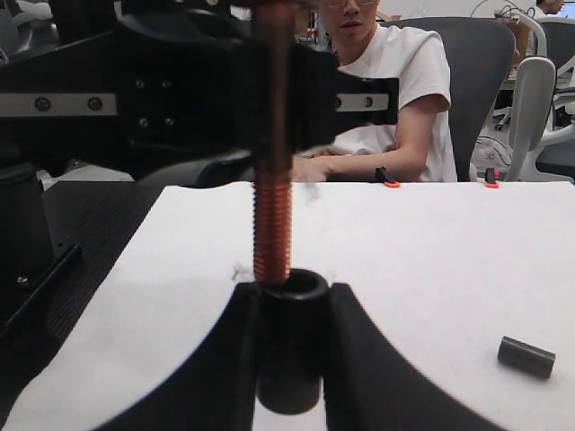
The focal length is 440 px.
Question: Give the depth of the surface at (x=539, y=245) relative to the camera. (in m)
Answer: 0.472

Question: Depth estimate for the surface at (x=528, y=231), please. (in m)
Answer: 0.504

Question: Can you tell if the surface at (x=427, y=323) is more than 0.1 m away from the camera? True or false?
Answer: True.

Question: What's the 3D distance the surface at (x=427, y=323) to the surface at (x=207, y=61)? (in m)
Answer: 0.315

Question: The surface at (x=310, y=337) is how far from the camera? (in m)
Answer: 0.103

Question: what depth is the surface at (x=326, y=226) at
(in m)
Answer: 0.508

Question: So which is further, the surface at (x=365, y=27) or the surface at (x=207, y=61)?
Answer: surface at (x=365, y=27)

